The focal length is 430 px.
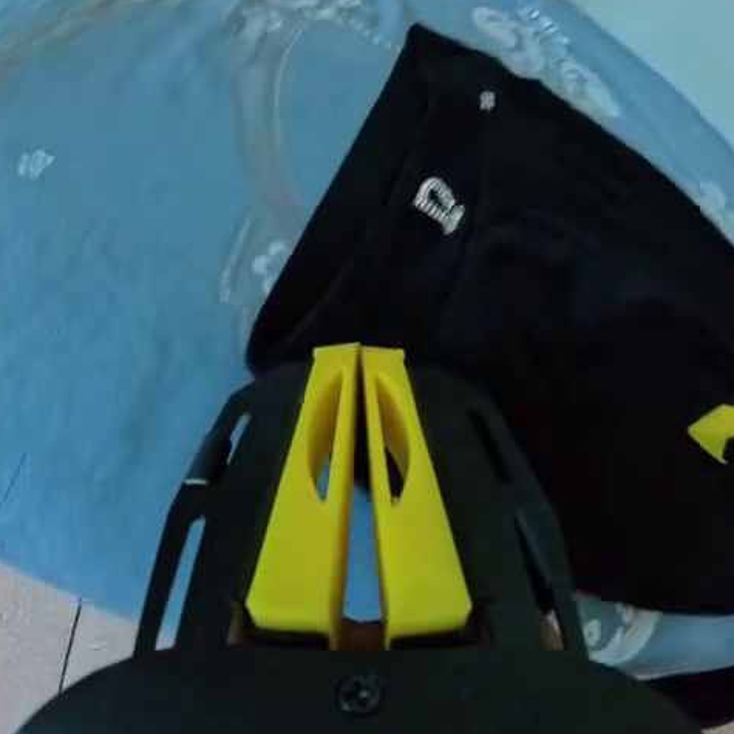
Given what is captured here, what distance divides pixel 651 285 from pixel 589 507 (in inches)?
14.25

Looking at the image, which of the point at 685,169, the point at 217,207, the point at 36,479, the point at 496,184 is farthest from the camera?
the point at 685,169

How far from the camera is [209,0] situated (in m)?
0.439

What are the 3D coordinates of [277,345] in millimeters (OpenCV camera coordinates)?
(-73, -18, 350)

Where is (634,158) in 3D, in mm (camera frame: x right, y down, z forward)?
(513, -398, 684)

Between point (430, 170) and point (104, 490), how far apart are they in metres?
0.458

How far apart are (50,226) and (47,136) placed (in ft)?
0.368

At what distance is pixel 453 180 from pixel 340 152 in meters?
0.137

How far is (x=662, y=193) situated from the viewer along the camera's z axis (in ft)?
2.256

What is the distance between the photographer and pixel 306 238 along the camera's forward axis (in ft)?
1.290

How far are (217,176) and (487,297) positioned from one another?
296 mm

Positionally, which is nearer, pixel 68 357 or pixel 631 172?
pixel 68 357

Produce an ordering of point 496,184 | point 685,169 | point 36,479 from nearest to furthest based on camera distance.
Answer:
point 36,479 → point 496,184 → point 685,169

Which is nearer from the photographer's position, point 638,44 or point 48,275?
point 48,275

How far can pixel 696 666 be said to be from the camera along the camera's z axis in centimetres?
39.6

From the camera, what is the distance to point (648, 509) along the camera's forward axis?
0.431m

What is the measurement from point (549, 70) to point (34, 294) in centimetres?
91.5

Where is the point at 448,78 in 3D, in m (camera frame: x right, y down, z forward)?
(0.118, -0.409, 0.531)

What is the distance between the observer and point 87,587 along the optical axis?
0.252 meters

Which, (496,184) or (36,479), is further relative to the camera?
(496,184)

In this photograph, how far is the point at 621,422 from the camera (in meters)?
0.454

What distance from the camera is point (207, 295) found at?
0.345 metres

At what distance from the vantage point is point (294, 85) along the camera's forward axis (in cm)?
44.5
